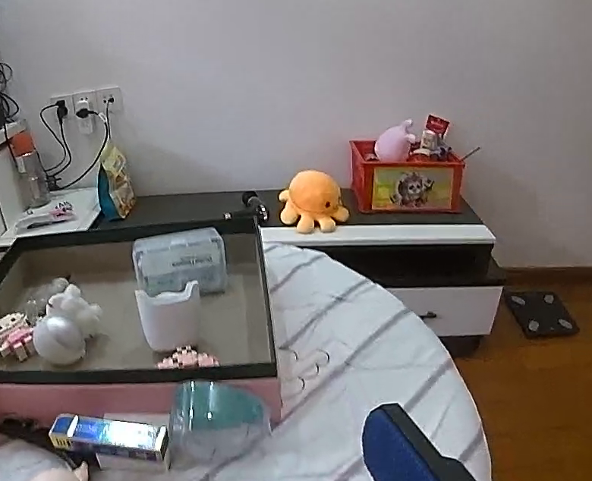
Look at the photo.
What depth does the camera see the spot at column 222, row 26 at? 132.9 cm
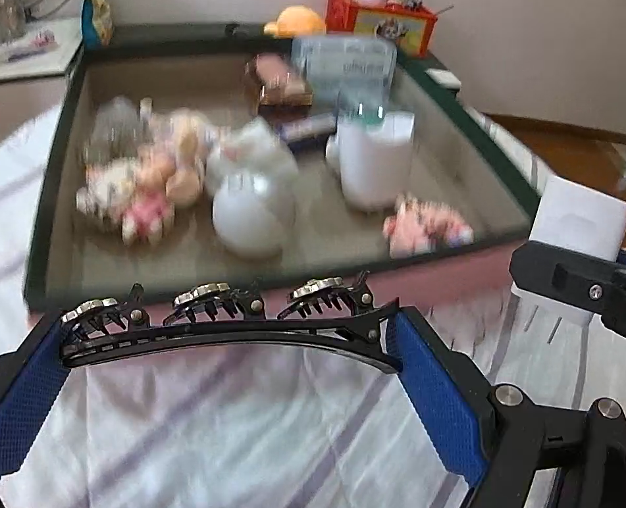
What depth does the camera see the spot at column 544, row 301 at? 13.6 cm
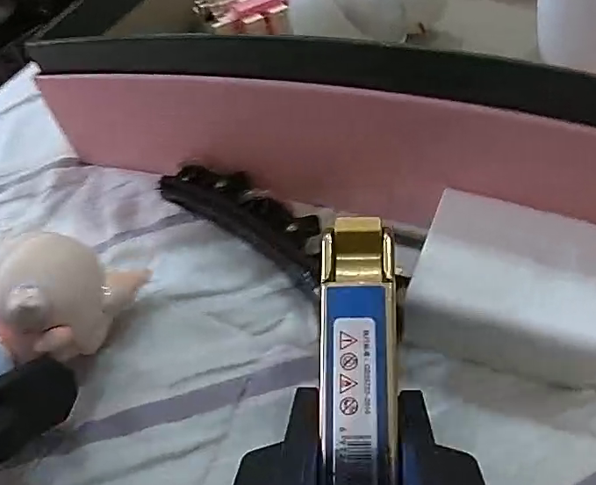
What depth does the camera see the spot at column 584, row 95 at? 10.4 cm
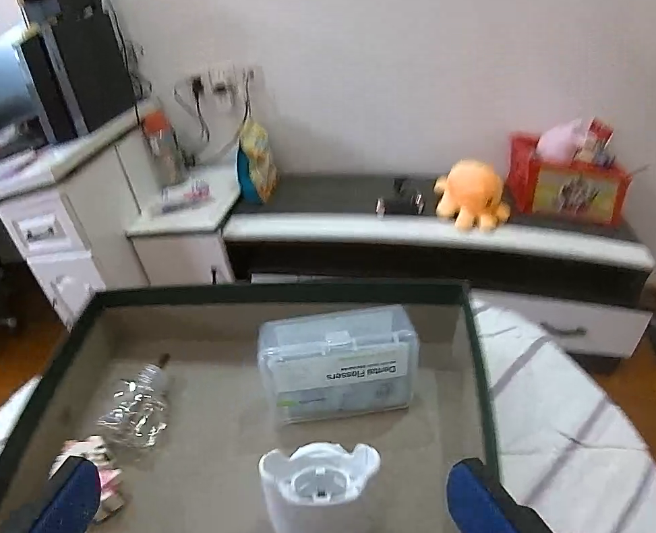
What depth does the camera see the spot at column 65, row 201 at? 87.9 cm
